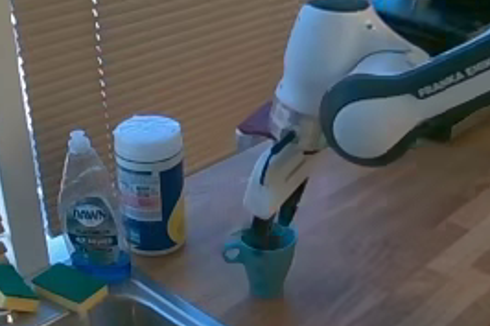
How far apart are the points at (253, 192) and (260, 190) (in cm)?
1.1
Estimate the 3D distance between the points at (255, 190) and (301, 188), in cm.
15.4
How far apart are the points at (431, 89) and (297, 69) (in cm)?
18.1
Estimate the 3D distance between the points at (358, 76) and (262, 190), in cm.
19.0
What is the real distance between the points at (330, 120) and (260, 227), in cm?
24.0
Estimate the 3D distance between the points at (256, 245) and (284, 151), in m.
0.163
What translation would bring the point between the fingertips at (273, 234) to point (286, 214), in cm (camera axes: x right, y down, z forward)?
2.0, -2.8, 2.2
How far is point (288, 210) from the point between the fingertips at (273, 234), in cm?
4.3
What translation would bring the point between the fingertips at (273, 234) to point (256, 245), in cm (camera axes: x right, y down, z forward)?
-2.6, 1.3, -4.1
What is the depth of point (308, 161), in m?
0.946
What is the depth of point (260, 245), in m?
0.986
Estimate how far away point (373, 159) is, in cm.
76.1
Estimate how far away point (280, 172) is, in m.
0.862
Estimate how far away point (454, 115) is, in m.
0.716
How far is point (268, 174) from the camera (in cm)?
86.3
